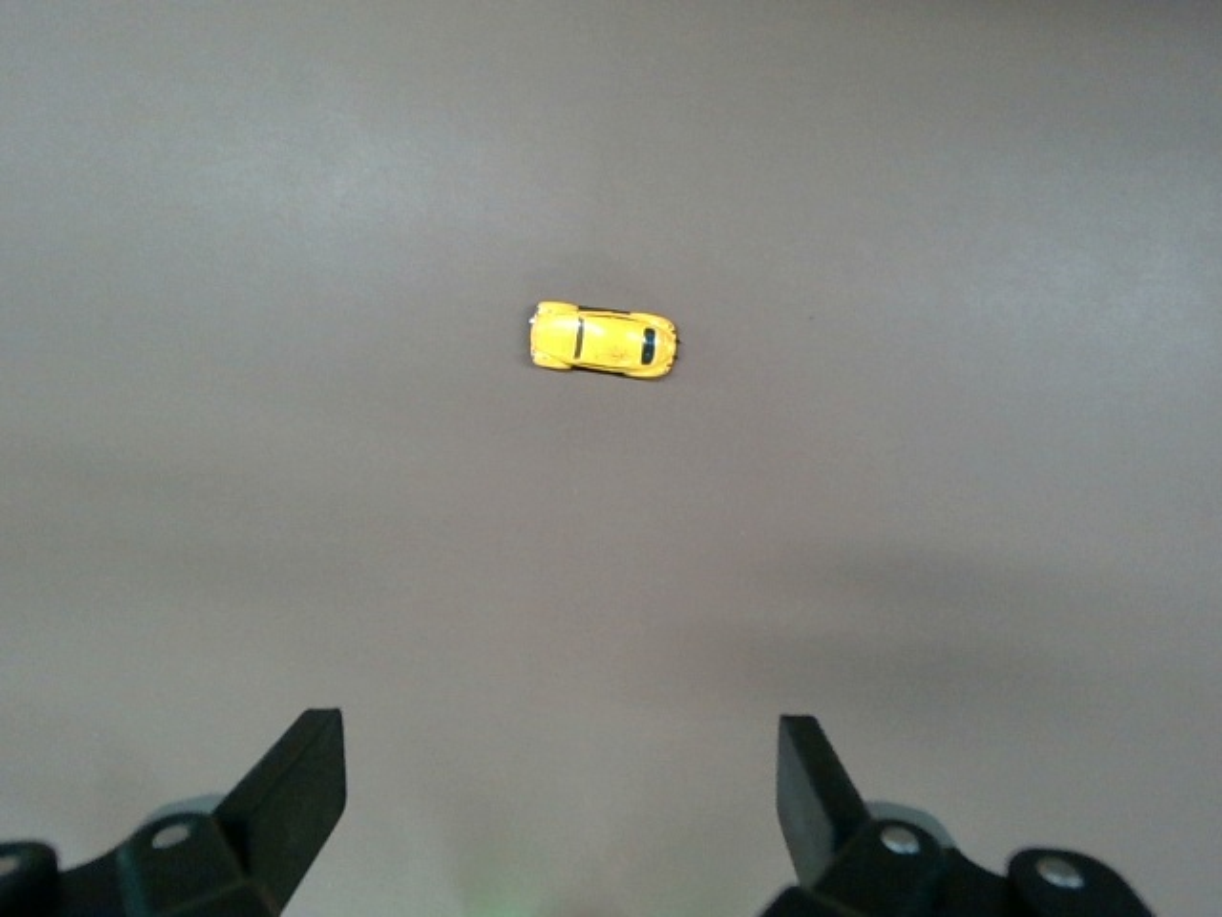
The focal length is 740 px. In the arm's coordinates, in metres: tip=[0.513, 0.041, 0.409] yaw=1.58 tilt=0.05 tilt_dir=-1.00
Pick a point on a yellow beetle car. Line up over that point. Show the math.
Yellow beetle car: at (634, 344)
Spot straight below the gripper: (620, 461)
Gap right in the image ≈ 0.013 m
Gap up in the image ≈ 0.089 m
Image right, in the arm's axes = (cos(yaw), sin(yaw)) = (cos(1.58), sin(1.58)) = (-0.009, 1.000)
Image up, in the arm's axes = (-sin(yaw), cos(yaw)) = (-1.000, -0.009)
Move = gap right · image right + gap up · image up = 0.013 · (-0.009, 1.000) + 0.089 · (-1.000, -0.009) = (-0.089, 0.012) m
New position = tip + move = (0.513, 0.041) + (-0.089, 0.012) = (0.424, 0.053) m
Length of the move = √((-0.089)² + 0.012²) = 0.090 m
Lined up already (within 0.02 m)? 0.090 ≥ 0.02, so no
